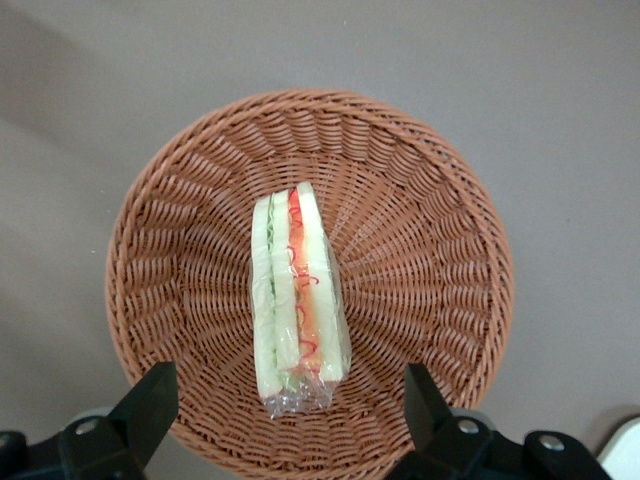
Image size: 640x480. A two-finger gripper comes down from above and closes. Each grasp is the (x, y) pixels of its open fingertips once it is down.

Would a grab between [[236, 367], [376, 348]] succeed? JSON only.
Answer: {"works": true}

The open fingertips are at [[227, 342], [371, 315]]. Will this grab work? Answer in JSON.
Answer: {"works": true}

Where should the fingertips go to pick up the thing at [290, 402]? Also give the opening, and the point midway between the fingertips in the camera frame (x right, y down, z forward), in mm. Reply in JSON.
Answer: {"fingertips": [[246, 334], [349, 306]], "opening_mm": 65, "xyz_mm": [-15, 45, 232]}

